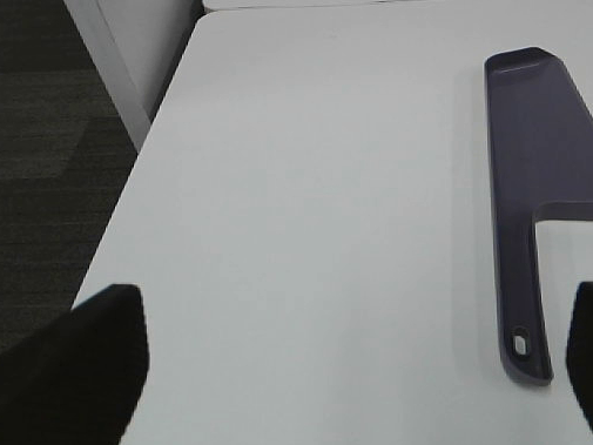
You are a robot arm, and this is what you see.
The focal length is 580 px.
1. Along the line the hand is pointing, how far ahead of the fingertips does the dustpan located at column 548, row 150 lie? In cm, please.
38.1 centimetres
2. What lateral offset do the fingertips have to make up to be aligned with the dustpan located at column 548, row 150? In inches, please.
Right: 6.8 inches
